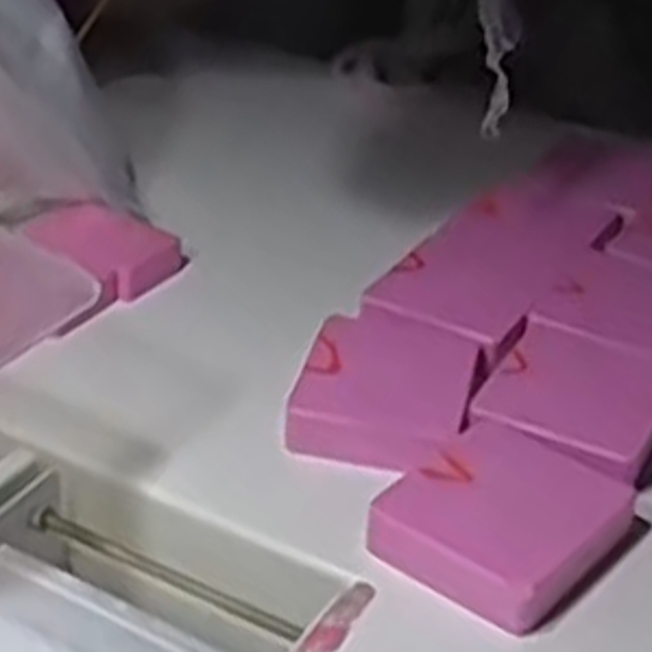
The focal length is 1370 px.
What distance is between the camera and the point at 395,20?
1.737 metres

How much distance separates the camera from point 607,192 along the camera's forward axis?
735 millimetres

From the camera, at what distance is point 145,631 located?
1.509ft

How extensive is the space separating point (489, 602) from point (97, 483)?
6.32 inches

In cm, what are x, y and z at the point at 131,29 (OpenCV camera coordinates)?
(-13.3, -20.3, 93.2)

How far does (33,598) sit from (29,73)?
0.277m

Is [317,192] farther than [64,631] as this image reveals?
Yes

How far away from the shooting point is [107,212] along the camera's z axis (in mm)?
678

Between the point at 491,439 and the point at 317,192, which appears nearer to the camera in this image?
the point at 491,439

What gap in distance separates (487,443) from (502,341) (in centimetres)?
8.7

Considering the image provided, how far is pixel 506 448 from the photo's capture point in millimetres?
528

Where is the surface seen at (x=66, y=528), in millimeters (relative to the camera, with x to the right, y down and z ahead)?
(-99, 78, 523)

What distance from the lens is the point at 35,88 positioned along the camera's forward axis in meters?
0.640

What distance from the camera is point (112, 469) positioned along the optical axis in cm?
53.2

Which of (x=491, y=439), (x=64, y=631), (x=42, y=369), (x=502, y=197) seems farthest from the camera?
(x=502, y=197)

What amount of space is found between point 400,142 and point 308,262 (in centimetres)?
9.7

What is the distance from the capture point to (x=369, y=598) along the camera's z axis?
48.1 centimetres

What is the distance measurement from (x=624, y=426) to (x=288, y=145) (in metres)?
0.337

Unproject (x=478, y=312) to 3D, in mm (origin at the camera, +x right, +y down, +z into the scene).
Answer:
(68, -6, 615)

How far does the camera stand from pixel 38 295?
0.476m

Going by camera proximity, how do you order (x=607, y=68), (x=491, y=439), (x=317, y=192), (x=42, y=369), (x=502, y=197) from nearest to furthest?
(x=491, y=439), (x=42, y=369), (x=502, y=197), (x=317, y=192), (x=607, y=68)

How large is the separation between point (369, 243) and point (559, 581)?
1.069 ft

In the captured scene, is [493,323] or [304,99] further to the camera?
[304,99]
